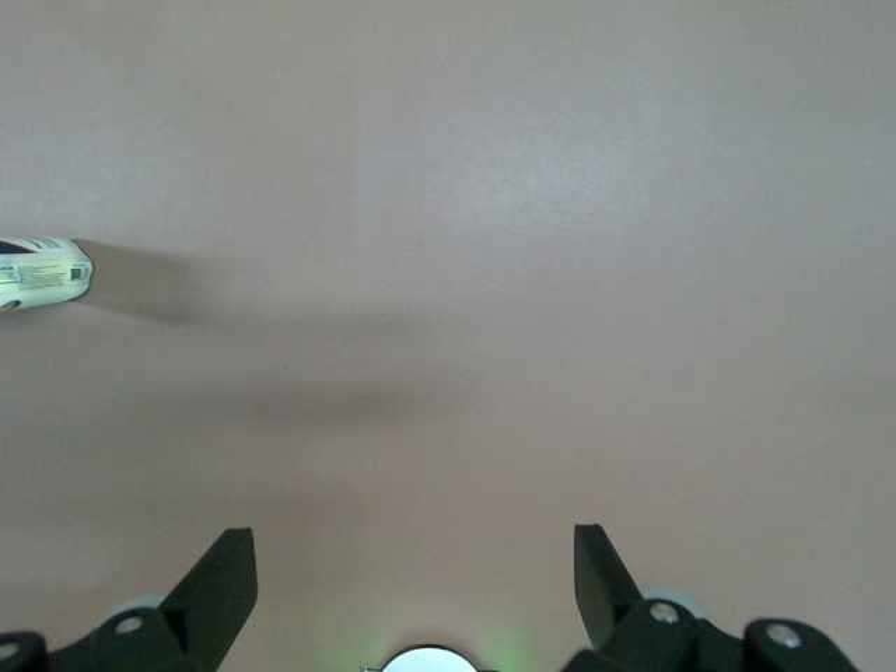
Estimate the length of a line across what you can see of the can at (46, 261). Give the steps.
True size: about 7.4 cm
Opposite edges: (46, 238), (46, 304)
Apparent size = 304 - 238 = 66 px
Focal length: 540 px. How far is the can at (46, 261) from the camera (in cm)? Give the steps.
Distance from the camera = focal length * true size / apparent size = 540 * 7.4 / 66 = 60.5 cm
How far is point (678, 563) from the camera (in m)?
0.710
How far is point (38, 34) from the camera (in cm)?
58.6
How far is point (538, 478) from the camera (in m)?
0.687
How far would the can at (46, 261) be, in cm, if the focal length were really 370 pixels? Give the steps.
Distance from the camera = focal length * true size / apparent size = 370 * 7.4 / 66 = 41.5 cm
